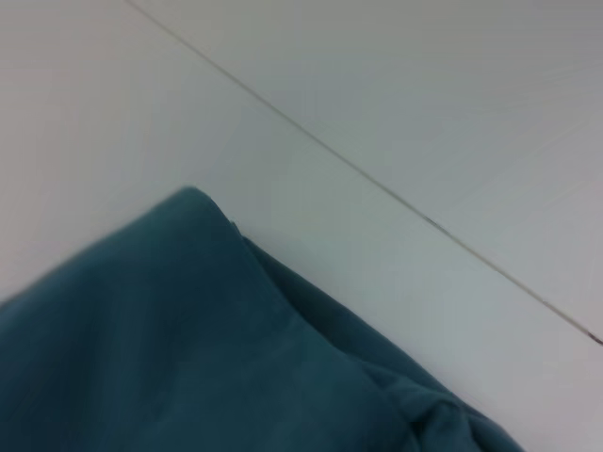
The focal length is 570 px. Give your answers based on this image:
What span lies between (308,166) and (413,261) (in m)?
0.090

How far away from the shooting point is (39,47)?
1.283 ft

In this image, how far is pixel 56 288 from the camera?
0.272 m

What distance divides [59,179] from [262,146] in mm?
120

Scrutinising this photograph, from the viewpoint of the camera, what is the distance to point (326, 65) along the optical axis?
42.7cm

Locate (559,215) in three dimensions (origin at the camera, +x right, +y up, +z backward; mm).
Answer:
(161, 8, -368)

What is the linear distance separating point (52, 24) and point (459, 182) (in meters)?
0.304

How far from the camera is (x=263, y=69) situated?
41.3 cm

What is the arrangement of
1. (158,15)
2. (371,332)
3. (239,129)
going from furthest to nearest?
(158,15) → (239,129) → (371,332)

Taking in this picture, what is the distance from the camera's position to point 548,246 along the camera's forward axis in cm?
34.9

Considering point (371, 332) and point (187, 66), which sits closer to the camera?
point (371, 332)

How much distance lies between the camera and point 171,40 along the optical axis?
41.7cm

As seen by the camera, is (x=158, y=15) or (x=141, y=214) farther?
(x=158, y=15)

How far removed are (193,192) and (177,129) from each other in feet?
0.181

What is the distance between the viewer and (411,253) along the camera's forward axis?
1.076 ft

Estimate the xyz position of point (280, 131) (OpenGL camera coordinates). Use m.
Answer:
(-0.018, 0.064, -0.375)

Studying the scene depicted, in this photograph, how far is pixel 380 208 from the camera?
0.347m
